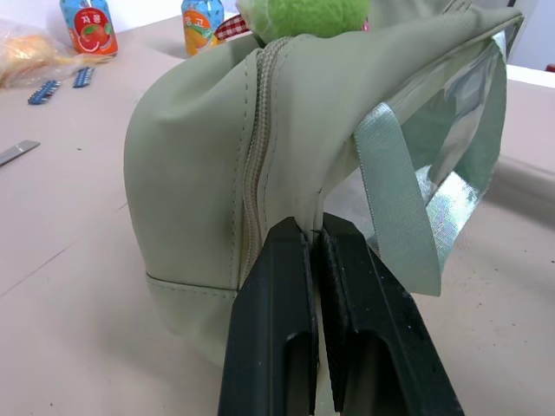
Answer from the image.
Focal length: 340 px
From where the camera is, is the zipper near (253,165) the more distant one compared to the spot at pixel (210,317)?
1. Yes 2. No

2.

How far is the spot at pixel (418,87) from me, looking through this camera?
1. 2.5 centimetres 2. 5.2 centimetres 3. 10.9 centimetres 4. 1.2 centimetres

3.

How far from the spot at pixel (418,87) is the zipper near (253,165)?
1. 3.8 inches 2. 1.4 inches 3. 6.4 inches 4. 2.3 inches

4.

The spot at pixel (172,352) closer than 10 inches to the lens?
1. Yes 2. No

1.

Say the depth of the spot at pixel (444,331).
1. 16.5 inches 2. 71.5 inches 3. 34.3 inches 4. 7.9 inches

4.

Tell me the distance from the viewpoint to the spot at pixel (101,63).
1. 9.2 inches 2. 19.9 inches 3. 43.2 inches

2.

